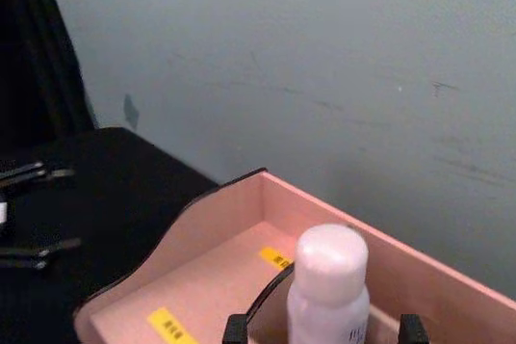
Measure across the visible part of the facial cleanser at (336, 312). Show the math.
Actual size ≈ 4.3 cm
Opposite edges: (287, 312), (369, 312)
Size in pixels = 369 - 287 = 82 px
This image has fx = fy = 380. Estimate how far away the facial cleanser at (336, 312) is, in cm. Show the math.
Distance from the camera = focal length × actual size / size in pixels = 380 × 4.3 / 82 = 19.9 cm
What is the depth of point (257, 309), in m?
0.242
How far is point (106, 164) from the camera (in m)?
0.656
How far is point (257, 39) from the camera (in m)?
0.413
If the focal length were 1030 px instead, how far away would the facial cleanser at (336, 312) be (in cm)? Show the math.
Distance from the camera = focal length × actual size / size in pixels = 1030 × 4.3 / 82 = 54.0 cm
